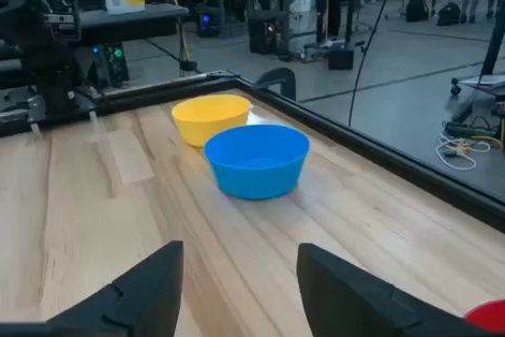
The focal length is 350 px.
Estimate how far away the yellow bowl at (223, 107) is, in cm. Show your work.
Actual span ≈ 11.4 cm
Opposite edges: (180, 130), (244, 98)
Span in pixels = √((244 − 180)² + (130 − 98)²) = 72 px
Depth = focal length × actual span / span in pixels = 350 × 11.4 / 72 = 55.4 cm
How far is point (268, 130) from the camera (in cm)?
43.2
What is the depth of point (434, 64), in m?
3.926
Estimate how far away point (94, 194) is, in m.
0.439
